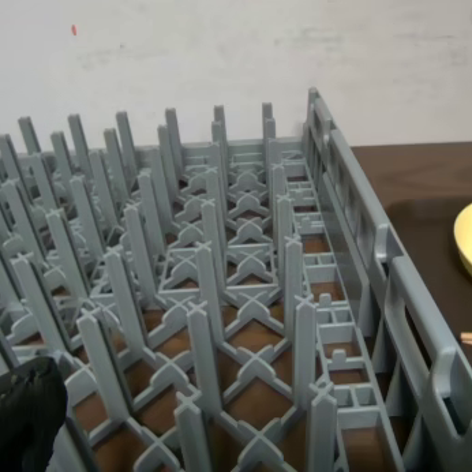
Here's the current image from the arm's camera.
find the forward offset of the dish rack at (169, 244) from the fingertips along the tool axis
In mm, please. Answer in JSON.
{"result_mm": 302}

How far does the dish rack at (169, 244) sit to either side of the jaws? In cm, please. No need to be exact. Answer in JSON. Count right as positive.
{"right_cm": -9}

